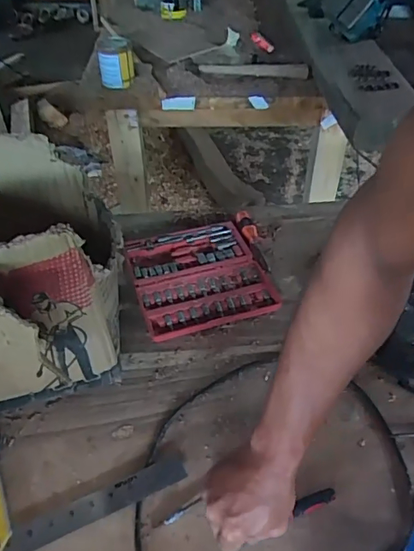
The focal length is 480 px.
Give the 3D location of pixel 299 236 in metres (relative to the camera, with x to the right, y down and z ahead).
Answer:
(0.192, -0.080, 0.995)

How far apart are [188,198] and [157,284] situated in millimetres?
1618

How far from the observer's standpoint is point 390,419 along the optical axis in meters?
0.678

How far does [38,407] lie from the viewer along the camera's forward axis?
69.2cm

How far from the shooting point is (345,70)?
4.498ft

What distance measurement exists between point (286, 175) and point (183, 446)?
2.097 metres

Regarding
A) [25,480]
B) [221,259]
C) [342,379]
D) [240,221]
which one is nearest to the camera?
[342,379]

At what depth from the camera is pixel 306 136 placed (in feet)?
9.148

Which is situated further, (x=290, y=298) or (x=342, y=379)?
(x=290, y=298)

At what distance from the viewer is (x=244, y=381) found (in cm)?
72.7

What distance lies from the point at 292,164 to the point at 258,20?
2.956ft

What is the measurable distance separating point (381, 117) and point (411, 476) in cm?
84.7

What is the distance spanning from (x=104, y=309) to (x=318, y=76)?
1050 millimetres

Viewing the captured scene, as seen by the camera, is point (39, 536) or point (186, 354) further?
point (186, 354)

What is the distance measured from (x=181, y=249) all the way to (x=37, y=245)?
43.3 cm

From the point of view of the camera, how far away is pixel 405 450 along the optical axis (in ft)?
2.089

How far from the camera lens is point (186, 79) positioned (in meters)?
1.529

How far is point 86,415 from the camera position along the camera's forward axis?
690 mm

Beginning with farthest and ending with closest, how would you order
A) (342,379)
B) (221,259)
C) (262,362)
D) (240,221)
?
(240,221), (221,259), (262,362), (342,379)

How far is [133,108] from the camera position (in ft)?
5.166

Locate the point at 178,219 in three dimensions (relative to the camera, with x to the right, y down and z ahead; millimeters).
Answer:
(-60, -118, 1032)

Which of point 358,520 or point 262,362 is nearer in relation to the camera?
point 358,520

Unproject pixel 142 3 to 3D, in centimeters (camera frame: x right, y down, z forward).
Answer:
(-26.2, -110.6, 206.6)
